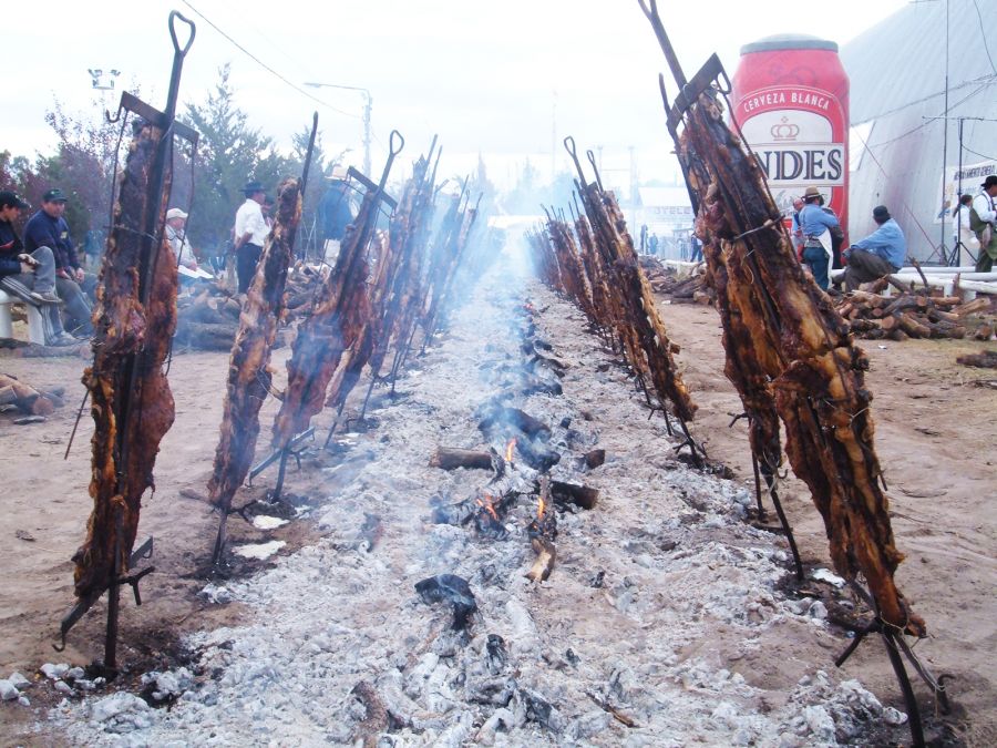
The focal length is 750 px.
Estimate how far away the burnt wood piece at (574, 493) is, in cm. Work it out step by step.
Opposite edges: (550, 490), (597, 499)
Real span ~ 32.6 cm
Span in the image = sqrt((597 - 550)**2 + (499 - 490)**2) = 48 px
Depth = focal length * real span / span in the image = 750 * 32.6 / 48 = 509.4 cm
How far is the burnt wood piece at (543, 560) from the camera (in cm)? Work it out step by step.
Opposite edges: (544, 539), (537, 582)
Real span ~ 24.2 cm
Span in the image = sqrt((544 - 537)**2 + (582 - 539)**2) = 44 px
Depth = focal length * real span / span in the image = 750 * 24.2 / 44 = 412.5 cm
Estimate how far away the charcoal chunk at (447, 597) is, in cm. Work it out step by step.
Opposite edges: (418, 581), (467, 625)
Real span ~ 31.8 cm
Span in the image = sqrt((467 - 418)**2 + (625 - 581)**2) = 66 px
Depth = focal length * real span / span in the image = 750 * 31.8 / 66 = 361.4 cm
